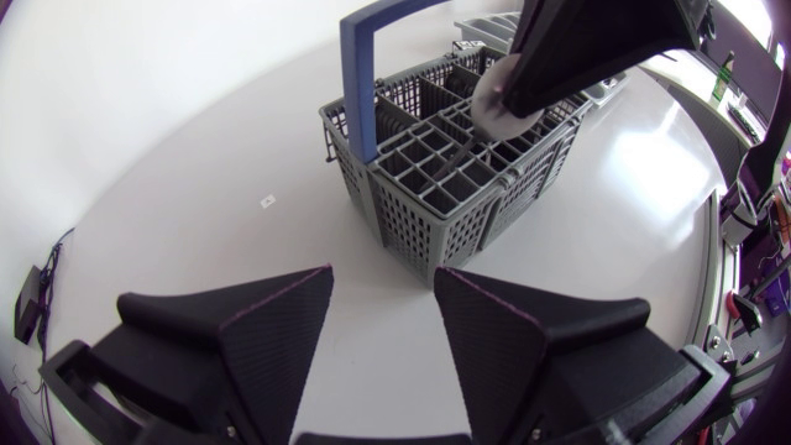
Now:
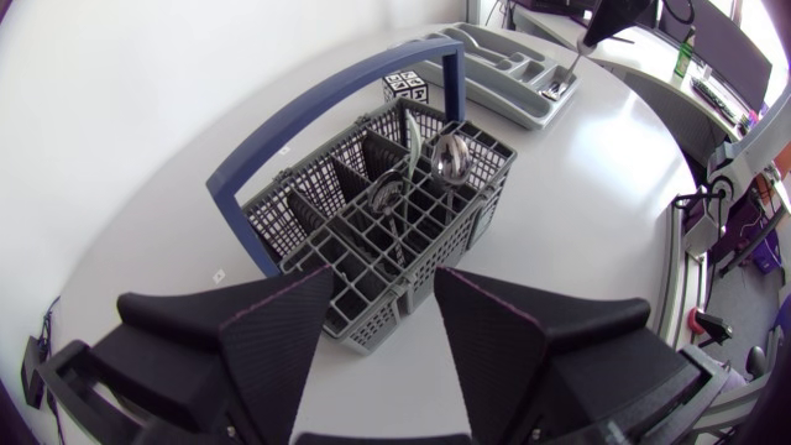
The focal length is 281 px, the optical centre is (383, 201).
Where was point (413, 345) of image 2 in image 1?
hidden
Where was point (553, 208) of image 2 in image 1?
[609, 177]
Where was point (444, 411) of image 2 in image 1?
hidden
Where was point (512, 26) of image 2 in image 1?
hidden
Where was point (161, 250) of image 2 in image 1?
[201, 177]
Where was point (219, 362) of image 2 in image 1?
on the gripper
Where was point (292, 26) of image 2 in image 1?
out of view
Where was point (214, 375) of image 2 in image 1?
on the gripper
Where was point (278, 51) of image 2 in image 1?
[343, 13]
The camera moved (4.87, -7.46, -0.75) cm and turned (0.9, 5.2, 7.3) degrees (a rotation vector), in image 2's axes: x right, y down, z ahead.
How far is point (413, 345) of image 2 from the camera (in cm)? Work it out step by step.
Same point in image 1: hidden, so can't triangulate
Estimated depth ≈ 25.3 cm
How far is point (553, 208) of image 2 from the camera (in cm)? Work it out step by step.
Same point in image 1: (609, 177)
Lens distortion: too large to triangulate
Estimated depth ≈ 32.7 cm
